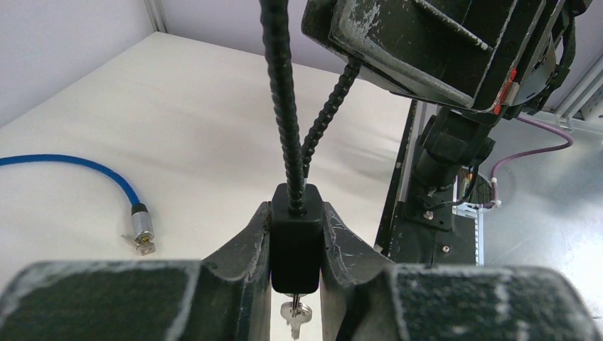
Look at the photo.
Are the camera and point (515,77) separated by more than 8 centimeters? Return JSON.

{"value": true}

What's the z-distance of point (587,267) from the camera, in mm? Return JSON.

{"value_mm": 432}

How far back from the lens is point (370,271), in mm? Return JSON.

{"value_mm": 72}

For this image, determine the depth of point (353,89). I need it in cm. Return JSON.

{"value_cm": 69.2}

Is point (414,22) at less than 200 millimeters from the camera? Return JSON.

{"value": true}

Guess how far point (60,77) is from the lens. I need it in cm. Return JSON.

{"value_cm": 64.8}

